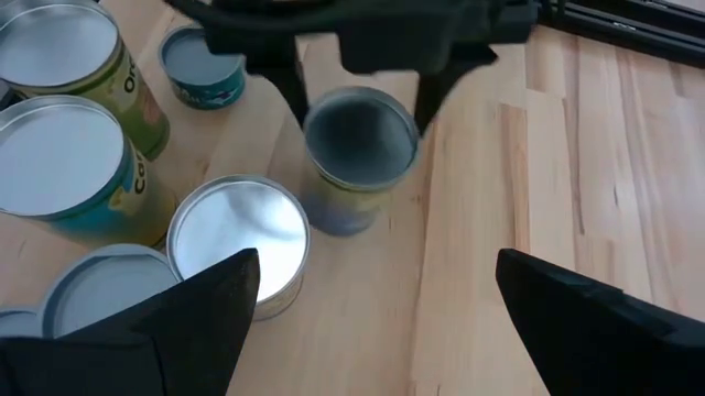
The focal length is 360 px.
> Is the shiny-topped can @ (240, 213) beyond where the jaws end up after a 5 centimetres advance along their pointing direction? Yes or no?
yes
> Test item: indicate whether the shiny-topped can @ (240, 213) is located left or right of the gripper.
left
